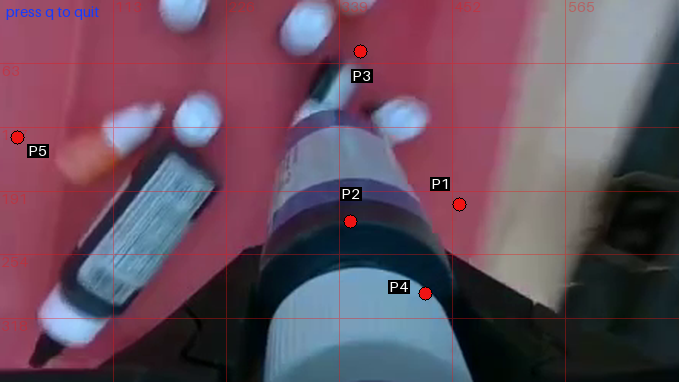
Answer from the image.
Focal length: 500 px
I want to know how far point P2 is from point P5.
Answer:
A straight line from point P2 to point P5 would be 203 mm long.
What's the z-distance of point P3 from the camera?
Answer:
The distance from the camera to point P3 is 251 mm.
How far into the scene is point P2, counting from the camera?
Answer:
Seen from the camera, point P2 lies at a depth of 79 mm.
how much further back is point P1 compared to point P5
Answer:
Compared with point P5, point P1 is farther from the lens by 68 mm.
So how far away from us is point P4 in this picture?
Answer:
The camera depth at point P4 is 77 mm.
